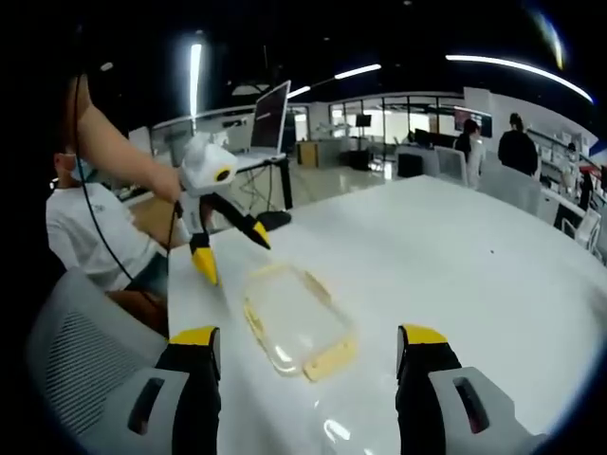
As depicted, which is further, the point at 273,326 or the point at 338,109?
the point at 338,109

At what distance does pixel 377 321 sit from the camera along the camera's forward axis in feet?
0.74

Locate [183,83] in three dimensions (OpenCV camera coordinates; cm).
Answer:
(-260.4, -309.0, 269.3)

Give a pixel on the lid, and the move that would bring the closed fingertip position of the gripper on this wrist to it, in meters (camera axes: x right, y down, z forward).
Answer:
[289, 318], offset (-0.035, 0.058, 0.115)

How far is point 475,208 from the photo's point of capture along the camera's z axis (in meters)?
0.53

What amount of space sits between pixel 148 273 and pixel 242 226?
1.392 ft

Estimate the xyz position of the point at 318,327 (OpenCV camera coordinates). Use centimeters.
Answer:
(1.3, 11.9, 22.7)

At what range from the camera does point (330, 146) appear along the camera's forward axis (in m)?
4.20

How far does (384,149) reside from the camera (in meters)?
4.08

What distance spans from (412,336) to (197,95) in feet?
17.29

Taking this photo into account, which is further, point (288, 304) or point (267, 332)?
point (288, 304)

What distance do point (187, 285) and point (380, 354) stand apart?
322 mm

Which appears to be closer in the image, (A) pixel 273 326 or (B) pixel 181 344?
(B) pixel 181 344

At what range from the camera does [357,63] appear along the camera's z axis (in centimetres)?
303.2

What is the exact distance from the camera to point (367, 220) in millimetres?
487

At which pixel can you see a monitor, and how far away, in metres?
(270, 114), 0.582 metres

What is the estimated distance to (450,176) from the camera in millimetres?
1555

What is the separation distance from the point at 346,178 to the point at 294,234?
3.35 meters

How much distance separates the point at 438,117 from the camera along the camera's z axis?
3376mm
